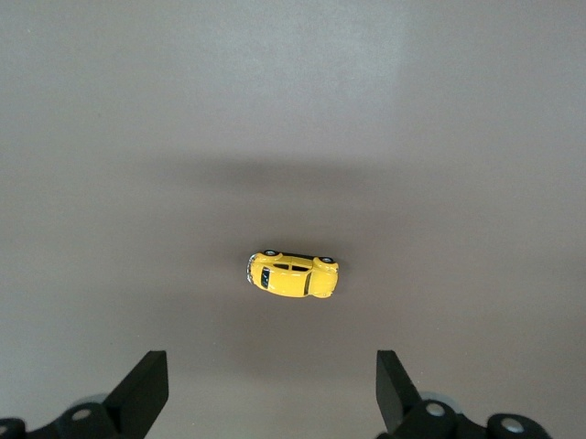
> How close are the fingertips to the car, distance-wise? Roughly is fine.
242 mm
